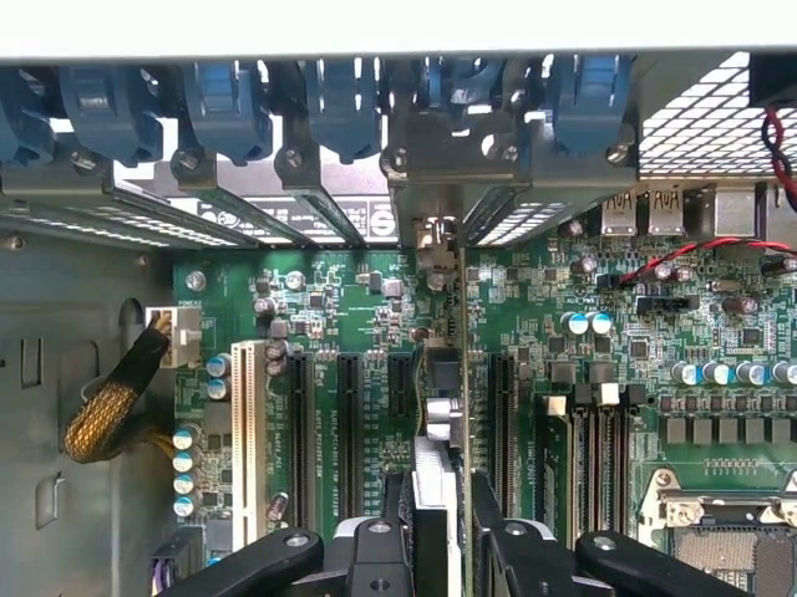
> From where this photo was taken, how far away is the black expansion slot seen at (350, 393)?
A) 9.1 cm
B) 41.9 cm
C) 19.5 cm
C
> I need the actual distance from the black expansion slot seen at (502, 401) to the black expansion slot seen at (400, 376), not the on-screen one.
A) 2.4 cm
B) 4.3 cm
B
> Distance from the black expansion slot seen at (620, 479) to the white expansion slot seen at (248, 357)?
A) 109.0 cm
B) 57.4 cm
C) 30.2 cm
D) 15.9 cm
D
